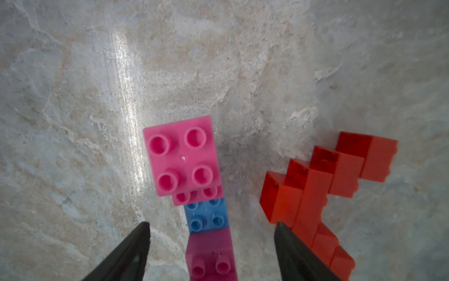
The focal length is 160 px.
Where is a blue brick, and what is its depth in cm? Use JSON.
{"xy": [206, 215], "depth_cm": 11.8}
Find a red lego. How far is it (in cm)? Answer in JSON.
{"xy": [376, 148], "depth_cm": 11.9}
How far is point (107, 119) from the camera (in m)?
0.148
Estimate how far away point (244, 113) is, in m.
0.146
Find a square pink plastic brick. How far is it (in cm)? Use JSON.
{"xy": [180, 143], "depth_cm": 7.3}
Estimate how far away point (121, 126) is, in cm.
14.9
